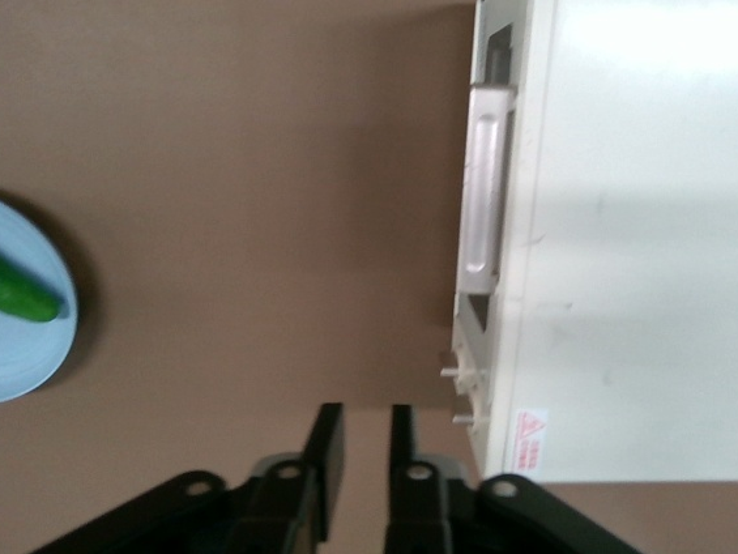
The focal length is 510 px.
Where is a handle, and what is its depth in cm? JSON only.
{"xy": [483, 186], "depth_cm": 32.4}
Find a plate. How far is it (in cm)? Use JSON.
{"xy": [9, 356], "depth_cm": 50.6}
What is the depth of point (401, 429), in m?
0.130
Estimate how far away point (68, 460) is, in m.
0.549
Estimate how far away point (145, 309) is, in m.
0.511
